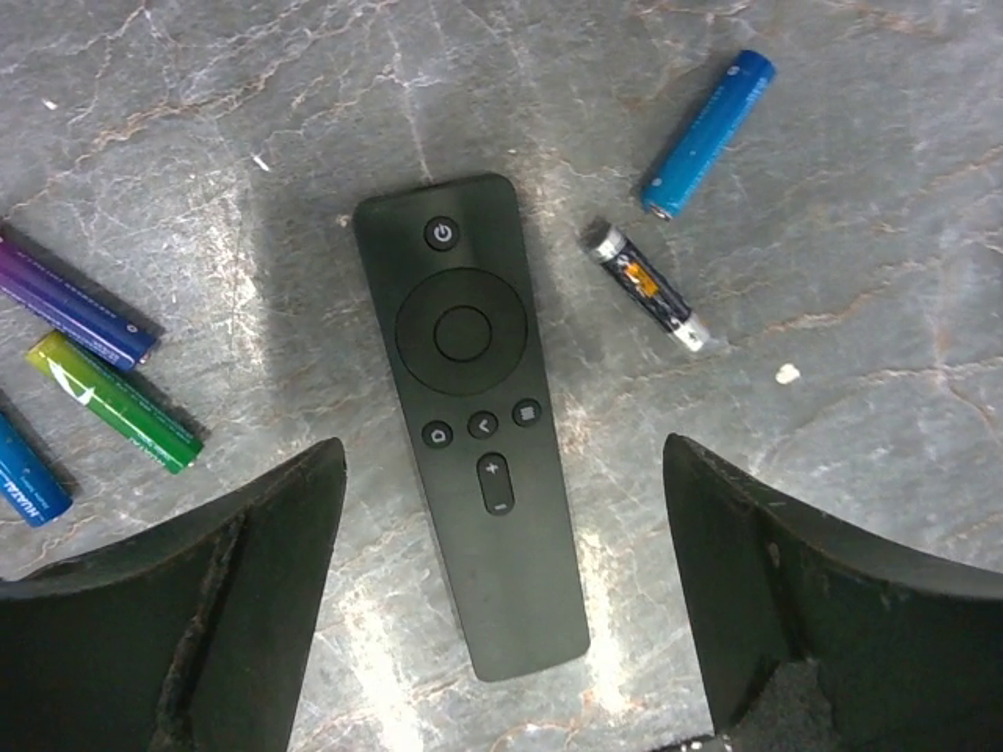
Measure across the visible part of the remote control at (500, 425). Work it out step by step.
Actual span ≈ 3.7 cm
Edges: (412, 444), (550, 415)
Apparent span = sqrt((550 - 412)^2 + (444 - 415)^2) = 141 px
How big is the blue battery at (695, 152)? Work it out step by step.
Actual span ≈ 4.3 cm
Edges: (654, 212), (762, 56)
Apparent span = sqrt((762 - 654)^2 + (212 - 56)^2) = 190 px
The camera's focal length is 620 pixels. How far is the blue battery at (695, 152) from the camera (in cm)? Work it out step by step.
Distance = focal length * actual span / apparent span = 620 * 4.3 / 190 = 14.0 cm
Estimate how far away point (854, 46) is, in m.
0.155
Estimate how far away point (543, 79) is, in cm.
14.4
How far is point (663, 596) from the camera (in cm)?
21.0
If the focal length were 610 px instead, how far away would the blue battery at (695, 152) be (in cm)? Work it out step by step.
Distance = focal length * actual span / apparent span = 610 * 4.3 / 190 = 13.8 cm
